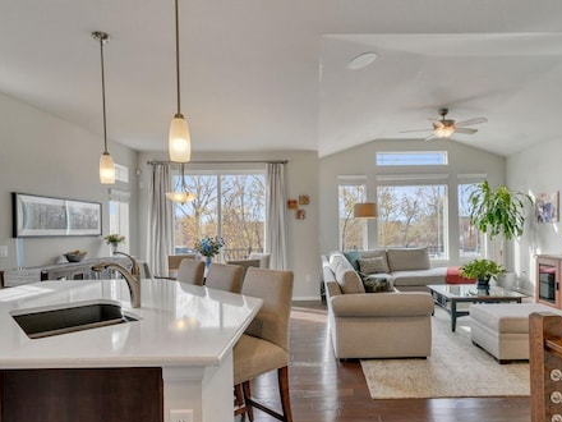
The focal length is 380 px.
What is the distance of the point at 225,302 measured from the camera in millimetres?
2002

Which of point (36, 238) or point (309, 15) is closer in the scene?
point (309, 15)

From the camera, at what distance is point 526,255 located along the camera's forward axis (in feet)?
20.7

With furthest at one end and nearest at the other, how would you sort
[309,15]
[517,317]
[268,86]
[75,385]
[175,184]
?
[175,184] > [268,86] > [517,317] > [309,15] > [75,385]

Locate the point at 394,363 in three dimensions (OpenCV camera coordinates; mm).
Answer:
(1041, 1400, 3317)

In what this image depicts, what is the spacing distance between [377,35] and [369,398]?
2.72m

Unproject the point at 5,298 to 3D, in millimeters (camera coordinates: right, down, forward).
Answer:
(-1529, 500, 2313)

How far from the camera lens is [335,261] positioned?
4.74 meters

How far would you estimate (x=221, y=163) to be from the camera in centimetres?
675

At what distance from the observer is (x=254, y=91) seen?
13.0 ft

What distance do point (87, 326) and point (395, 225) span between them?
6435 mm

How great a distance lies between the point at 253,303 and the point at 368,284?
2077 millimetres

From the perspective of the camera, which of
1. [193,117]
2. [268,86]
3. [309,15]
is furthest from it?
[193,117]

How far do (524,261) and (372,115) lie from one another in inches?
155

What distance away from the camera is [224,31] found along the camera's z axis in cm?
279

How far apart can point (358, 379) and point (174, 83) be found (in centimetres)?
311

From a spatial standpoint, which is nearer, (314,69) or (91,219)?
(314,69)

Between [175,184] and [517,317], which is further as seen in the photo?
[175,184]

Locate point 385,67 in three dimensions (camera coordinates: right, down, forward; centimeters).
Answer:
(106, -144, 381)

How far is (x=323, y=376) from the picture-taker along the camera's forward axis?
10.3 ft

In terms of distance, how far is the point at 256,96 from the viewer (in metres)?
4.11

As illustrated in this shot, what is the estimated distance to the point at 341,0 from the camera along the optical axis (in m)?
2.38

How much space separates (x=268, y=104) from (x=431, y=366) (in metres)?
3.16
